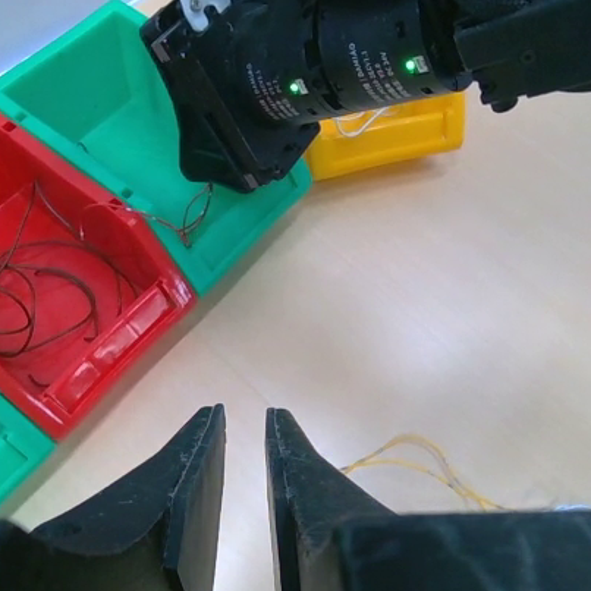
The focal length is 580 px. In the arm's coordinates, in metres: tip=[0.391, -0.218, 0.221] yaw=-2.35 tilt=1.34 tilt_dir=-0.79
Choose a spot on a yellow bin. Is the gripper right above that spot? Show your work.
Yellow bin: at (414, 129)
Spot straight below the gripper: (249, 535)
Offset right in the picture ≈ 0.112 m
Offset up in the picture ≈ 0.261 m
Picture right, in the arm's axes = (cos(yaw), sin(yaw)) = (cos(-2.35), sin(-2.35)) = (-0.703, -0.711)
Picture up, in the arm's axes = (-sin(yaw), cos(yaw)) = (0.711, -0.703)
Move = offset right · picture right + offset up · picture up = 0.112 · (-0.703, -0.711) + 0.261 · (0.711, -0.703) = (0.107, -0.263) m
New position = tip + move = (0.391, -0.218) + (0.107, -0.263) = (0.498, -0.481) m
Length of the move = √(0.107² + (-0.263)²) = 0.284 m
Lined up (within 0.02 m)? 0.284 ≥ 0.02, so no
